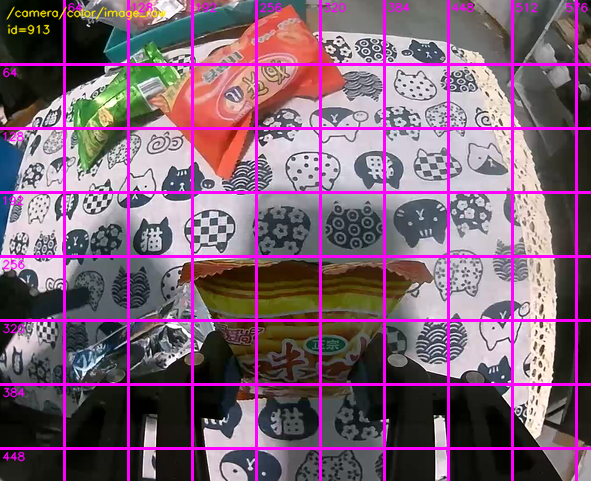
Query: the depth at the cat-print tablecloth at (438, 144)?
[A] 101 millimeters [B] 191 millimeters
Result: B
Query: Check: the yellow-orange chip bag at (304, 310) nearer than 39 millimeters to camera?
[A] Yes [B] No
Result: B
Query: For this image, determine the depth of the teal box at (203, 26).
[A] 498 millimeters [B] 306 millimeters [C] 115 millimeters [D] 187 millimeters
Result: B
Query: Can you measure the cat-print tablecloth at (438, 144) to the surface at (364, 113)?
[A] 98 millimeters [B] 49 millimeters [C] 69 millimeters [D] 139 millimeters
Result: C
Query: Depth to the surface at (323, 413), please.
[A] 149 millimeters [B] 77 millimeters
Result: A
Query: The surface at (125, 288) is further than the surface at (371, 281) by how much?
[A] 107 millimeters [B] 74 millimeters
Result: A
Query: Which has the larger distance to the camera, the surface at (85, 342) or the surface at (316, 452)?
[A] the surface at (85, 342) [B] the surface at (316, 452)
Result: A
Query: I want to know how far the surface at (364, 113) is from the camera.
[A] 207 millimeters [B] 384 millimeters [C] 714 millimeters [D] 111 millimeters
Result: A
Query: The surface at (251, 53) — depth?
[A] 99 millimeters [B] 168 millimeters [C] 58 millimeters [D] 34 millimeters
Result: B
